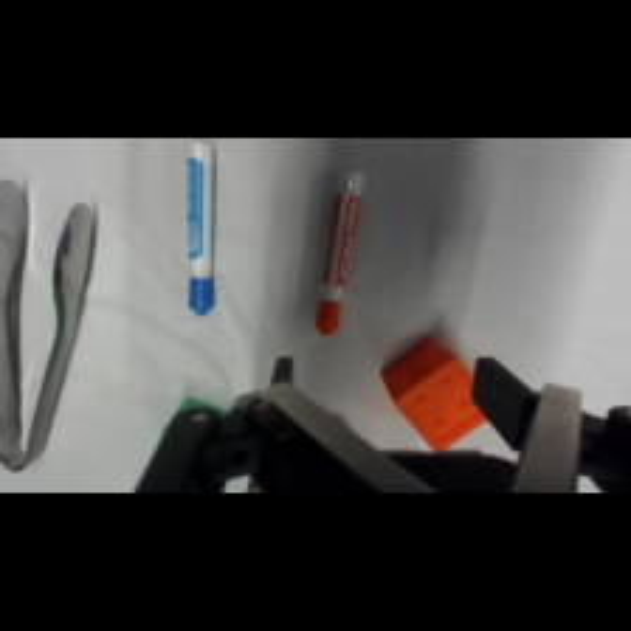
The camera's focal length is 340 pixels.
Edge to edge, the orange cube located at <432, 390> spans 2.2 inches.
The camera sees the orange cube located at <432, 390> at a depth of 9.8 inches.
